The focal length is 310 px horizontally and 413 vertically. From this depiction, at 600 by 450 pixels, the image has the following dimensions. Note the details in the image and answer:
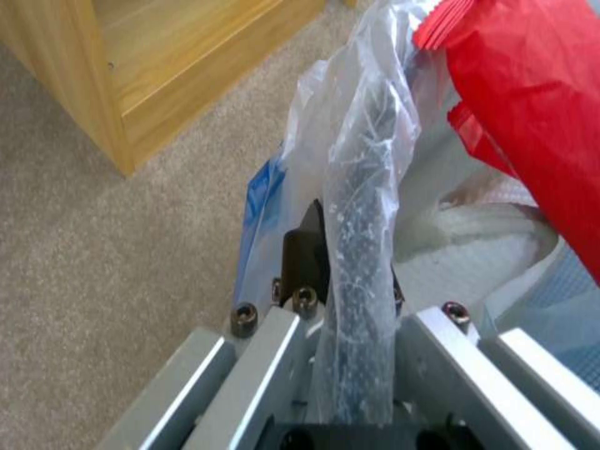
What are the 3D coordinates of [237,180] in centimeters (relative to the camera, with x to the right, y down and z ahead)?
(-10.6, -6.0, 53.5)

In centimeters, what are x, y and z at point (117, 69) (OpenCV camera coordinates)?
(-25.9, -17.0, 43.5)

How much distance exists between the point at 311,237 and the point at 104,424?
1.216 feet

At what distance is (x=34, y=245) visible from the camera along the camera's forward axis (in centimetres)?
41.9

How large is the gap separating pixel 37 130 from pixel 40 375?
0.991 feet

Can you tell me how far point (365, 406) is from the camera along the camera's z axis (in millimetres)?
89

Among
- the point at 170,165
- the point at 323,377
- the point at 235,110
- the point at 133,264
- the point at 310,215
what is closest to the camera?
the point at 323,377

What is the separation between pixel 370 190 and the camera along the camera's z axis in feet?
0.34

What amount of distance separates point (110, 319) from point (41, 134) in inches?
10.87

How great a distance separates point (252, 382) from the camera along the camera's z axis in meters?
0.07

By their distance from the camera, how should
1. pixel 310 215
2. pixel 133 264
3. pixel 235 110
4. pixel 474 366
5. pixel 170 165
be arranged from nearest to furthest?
pixel 474 366, pixel 310 215, pixel 133 264, pixel 170 165, pixel 235 110

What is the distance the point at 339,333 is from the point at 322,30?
2.556 ft

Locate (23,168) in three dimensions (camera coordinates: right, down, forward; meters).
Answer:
(-0.418, -0.066, 0.459)

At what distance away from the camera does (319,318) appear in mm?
103

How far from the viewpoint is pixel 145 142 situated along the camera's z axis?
1.582ft

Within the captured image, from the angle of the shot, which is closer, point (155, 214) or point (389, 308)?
point (389, 308)

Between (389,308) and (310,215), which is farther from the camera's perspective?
(310,215)

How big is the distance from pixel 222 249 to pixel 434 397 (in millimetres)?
426

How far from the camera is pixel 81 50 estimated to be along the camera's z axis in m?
0.36

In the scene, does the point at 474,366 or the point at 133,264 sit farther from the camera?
the point at 133,264

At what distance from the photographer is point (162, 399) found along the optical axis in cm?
7.0

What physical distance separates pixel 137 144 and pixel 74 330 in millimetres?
217

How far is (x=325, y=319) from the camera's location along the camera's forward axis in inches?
4.01
